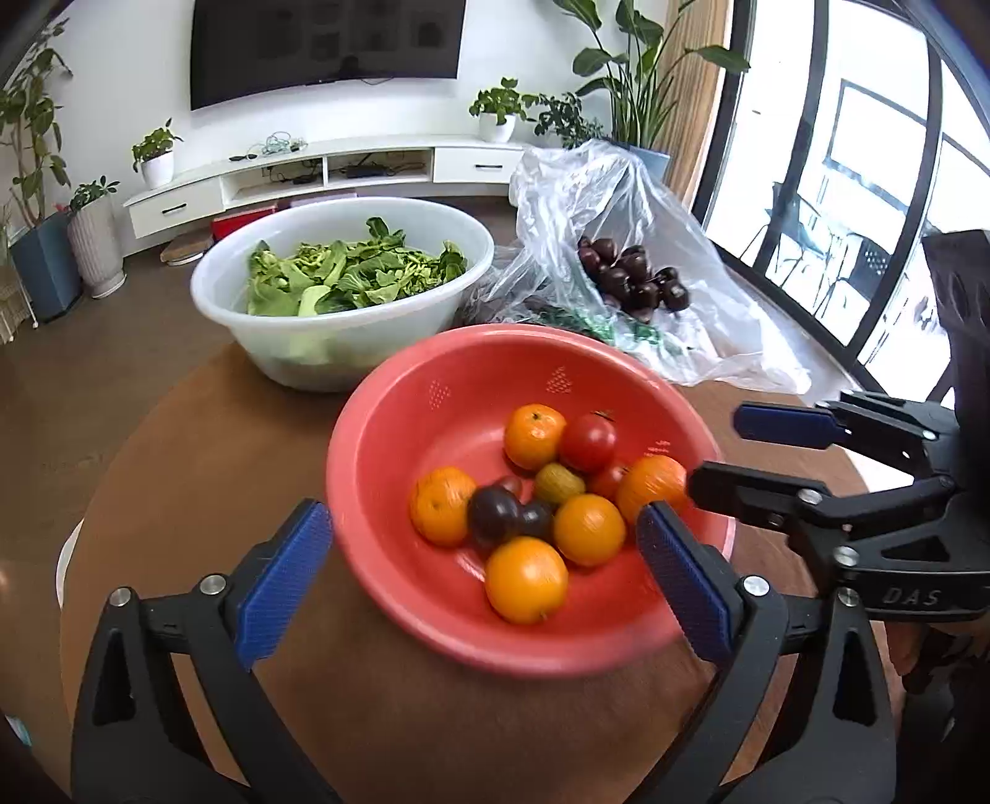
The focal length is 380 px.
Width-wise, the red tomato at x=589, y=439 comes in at 2.9 centimetres.
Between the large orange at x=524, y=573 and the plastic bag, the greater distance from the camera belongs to the plastic bag.
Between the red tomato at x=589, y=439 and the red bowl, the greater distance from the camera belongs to the red bowl.
